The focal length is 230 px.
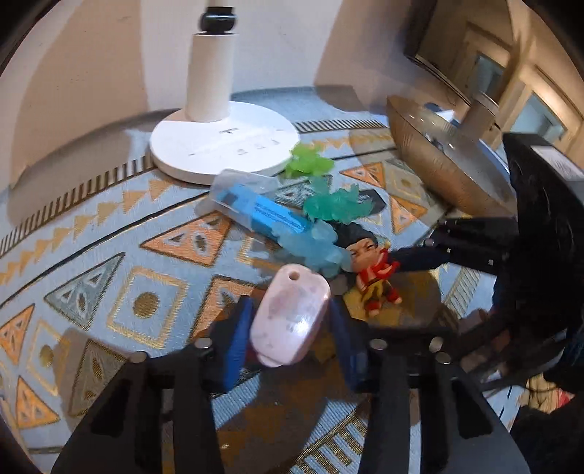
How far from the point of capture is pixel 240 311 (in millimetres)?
102

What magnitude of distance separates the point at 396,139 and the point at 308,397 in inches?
11.42

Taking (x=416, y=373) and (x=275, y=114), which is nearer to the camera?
(x=416, y=373)

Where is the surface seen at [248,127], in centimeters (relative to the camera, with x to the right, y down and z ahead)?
(-4.4, -12.1, 20.9)

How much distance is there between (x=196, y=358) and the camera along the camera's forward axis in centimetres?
6.7

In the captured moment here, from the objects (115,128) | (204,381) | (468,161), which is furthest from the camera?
(468,161)

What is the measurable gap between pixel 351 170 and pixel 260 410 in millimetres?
236

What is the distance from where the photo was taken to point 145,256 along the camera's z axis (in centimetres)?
12.9

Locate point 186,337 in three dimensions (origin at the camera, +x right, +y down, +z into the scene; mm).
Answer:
(-59, 53, 110)

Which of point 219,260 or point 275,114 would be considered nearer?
point 219,260

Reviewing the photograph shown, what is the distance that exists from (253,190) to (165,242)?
7.5 centimetres

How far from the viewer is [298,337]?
10.3cm

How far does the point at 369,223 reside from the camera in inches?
7.60

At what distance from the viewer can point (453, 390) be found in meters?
0.049

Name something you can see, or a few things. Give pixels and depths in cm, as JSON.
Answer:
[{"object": "patterned tablecloth", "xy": [120, 263], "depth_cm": 12.1}, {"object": "ribbed brown bowl", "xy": [445, 164], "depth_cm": 18.4}]

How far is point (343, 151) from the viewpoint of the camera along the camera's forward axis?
25.6 centimetres

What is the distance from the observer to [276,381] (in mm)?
107

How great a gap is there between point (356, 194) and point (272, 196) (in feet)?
0.225
